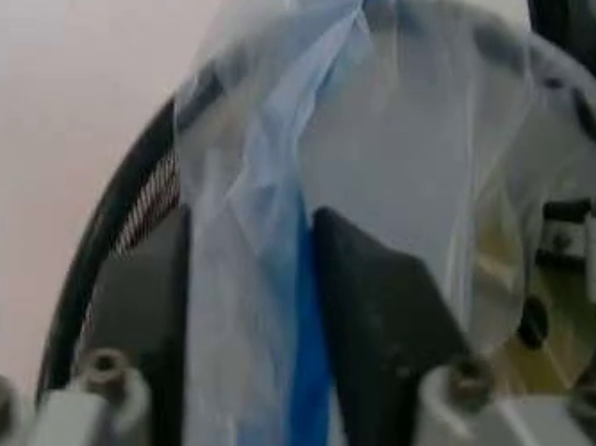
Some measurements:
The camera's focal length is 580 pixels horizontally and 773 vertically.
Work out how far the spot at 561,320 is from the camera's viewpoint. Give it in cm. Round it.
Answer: around 25 cm
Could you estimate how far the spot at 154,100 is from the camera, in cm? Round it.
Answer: around 41 cm
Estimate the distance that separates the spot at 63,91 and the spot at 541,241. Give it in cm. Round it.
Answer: around 29 cm
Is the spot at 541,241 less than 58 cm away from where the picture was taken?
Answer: yes
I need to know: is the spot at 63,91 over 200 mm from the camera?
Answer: yes
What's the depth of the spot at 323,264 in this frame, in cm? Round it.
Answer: around 13 cm
